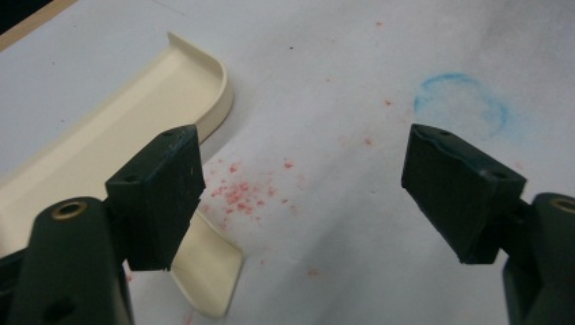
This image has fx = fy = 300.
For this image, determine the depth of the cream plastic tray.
about 21.6 cm
